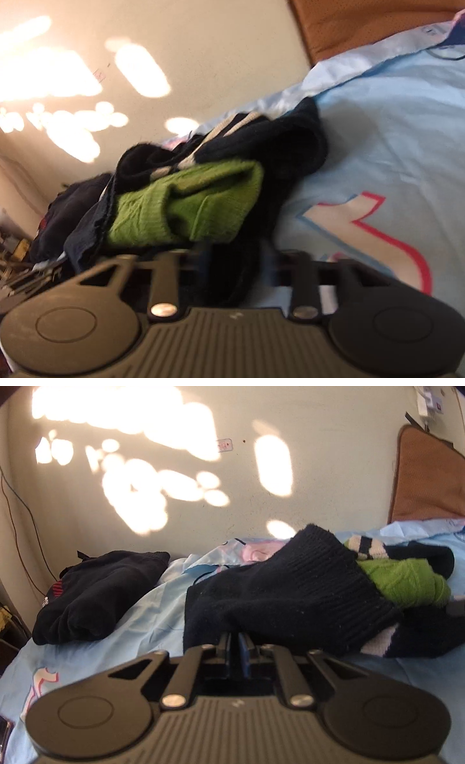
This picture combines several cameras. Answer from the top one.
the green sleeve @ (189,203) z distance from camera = 0.172 m
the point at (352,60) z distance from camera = 0.257 m
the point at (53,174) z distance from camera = 0.570 m
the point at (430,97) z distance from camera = 0.160 m
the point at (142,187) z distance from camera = 0.238 m
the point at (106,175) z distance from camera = 0.504 m
